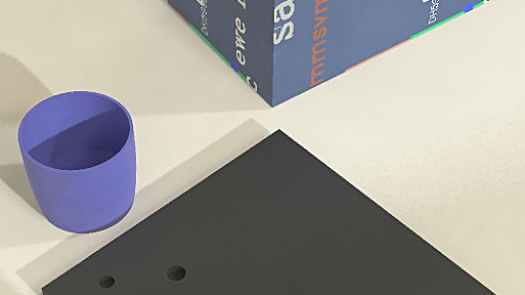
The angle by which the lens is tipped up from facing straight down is 44°.
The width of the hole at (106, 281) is 0.2 in.
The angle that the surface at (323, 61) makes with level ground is 90°.
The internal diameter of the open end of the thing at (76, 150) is 1.5 in.
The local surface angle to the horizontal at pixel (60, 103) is 90°.
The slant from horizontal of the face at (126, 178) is 88°.
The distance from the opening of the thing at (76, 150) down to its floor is 1.1 in.
